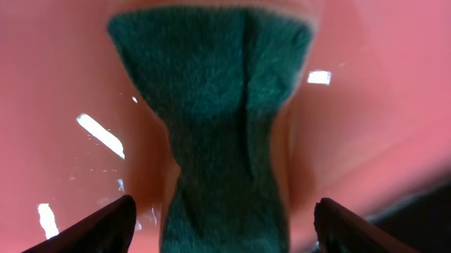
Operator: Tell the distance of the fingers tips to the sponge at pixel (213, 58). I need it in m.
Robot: 0.061 m.
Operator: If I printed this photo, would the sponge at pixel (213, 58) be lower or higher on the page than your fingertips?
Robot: Higher.
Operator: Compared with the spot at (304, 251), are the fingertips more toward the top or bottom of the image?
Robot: Top.
